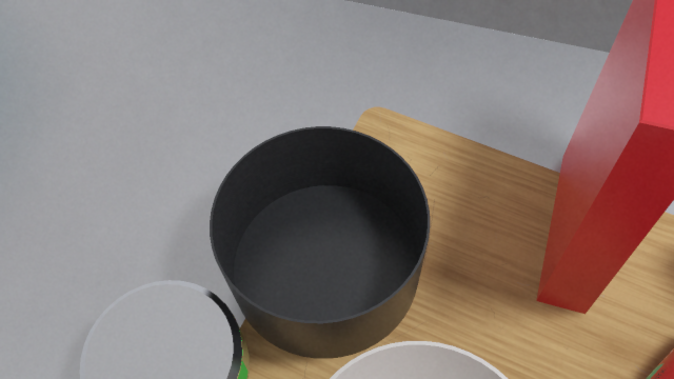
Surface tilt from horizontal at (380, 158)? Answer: 89°
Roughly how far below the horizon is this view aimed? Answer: 60°
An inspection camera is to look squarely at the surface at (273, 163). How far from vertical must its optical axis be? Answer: 89°
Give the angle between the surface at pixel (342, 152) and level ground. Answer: 89°
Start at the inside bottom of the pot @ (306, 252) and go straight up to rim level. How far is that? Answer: 62 mm
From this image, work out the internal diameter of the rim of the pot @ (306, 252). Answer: 112 mm
